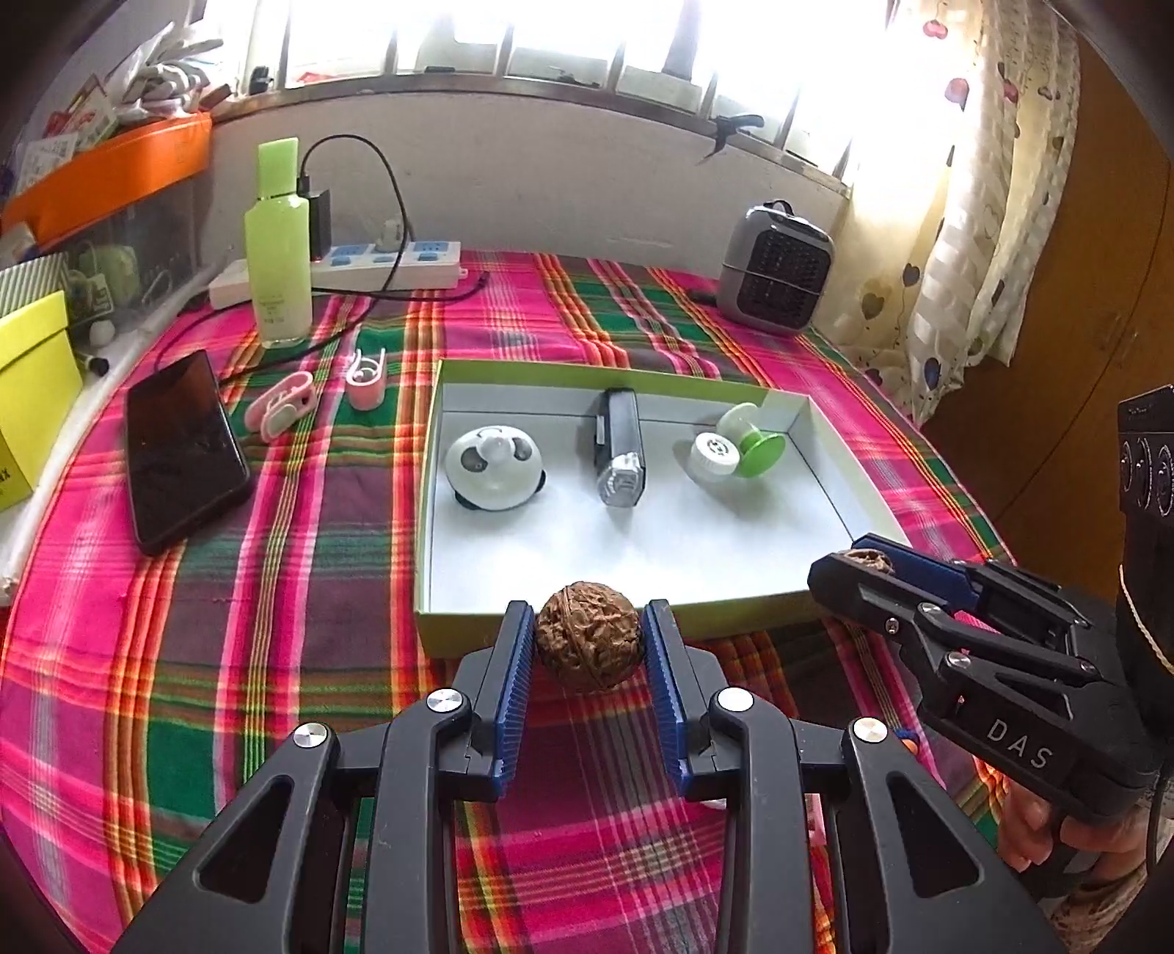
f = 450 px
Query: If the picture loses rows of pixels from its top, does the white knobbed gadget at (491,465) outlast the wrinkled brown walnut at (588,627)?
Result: no
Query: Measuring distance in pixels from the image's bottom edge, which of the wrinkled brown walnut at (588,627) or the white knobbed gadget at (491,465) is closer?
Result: the wrinkled brown walnut
